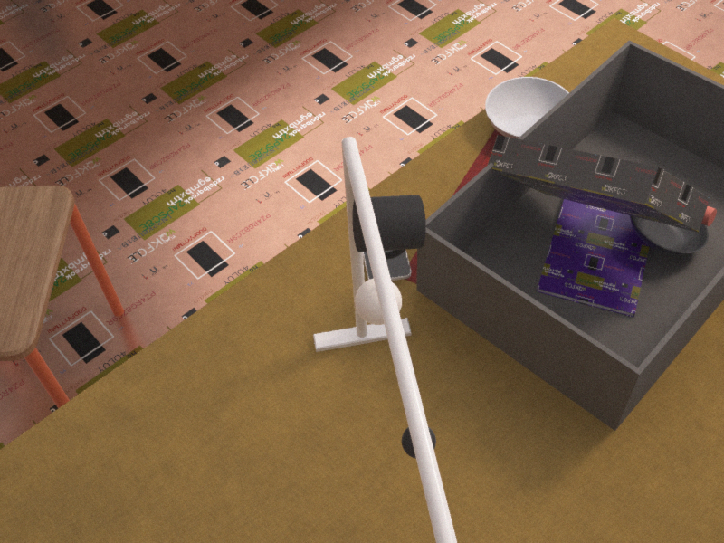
- What is the Euclidean distance between point (299,232) and the box @ (601,182)?
Options: 1.23 meters | 0.86 meters
- 1.23 meters
- Along the viewing direction, how far away is the bowl @ (521,103)?
Options: 0.81 meters | 1.75 meters
- 1.75 meters
- I'd like to know which is nearer the camera: the mug @ (395,223) or the book @ (595,259).
Options: the book | the mug
- the mug
